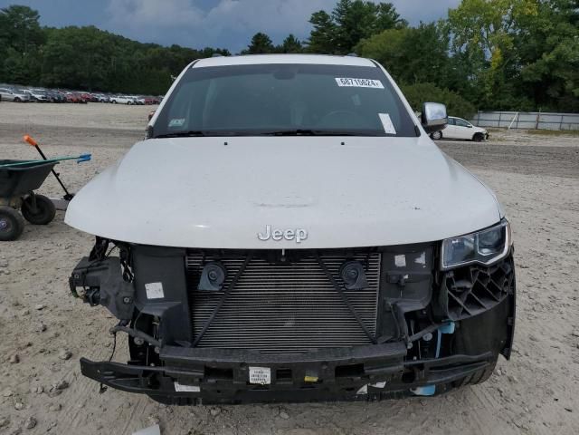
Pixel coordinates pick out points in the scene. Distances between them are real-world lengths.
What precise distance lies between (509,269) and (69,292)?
341 centimetres

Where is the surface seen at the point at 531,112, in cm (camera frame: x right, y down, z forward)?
(2166, -935, 4291)

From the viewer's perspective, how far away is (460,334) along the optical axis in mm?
2197

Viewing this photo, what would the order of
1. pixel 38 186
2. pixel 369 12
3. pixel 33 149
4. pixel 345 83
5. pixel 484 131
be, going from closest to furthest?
pixel 345 83 < pixel 38 186 < pixel 33 149 < pixel 484 131 < pixel 369 12

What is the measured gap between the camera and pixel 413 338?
78.6 inches

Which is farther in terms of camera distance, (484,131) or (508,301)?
(484,131)

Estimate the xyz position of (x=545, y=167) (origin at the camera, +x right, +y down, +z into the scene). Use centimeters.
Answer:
(693, -136, 1300)

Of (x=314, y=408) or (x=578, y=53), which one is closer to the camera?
(x=314, y=408)

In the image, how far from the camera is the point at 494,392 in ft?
9.16

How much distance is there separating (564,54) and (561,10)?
7.45 m

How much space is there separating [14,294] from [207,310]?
271 centimetres

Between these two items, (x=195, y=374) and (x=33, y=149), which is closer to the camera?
(x=195, y=374)

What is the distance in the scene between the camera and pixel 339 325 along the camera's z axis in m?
2.07

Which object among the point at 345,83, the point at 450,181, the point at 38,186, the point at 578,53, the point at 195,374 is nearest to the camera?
the point at 195,374

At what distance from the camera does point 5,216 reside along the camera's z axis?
5.23 metres

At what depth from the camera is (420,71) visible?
153ft

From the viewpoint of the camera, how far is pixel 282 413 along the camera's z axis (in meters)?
2.61

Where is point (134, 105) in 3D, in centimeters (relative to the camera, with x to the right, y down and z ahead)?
(-2148, -1547, 6638)

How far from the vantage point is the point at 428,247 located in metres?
2.02

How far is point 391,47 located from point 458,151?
38.0m

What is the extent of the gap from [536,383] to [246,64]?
292cm

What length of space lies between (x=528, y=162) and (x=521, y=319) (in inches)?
464

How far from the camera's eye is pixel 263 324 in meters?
2.07
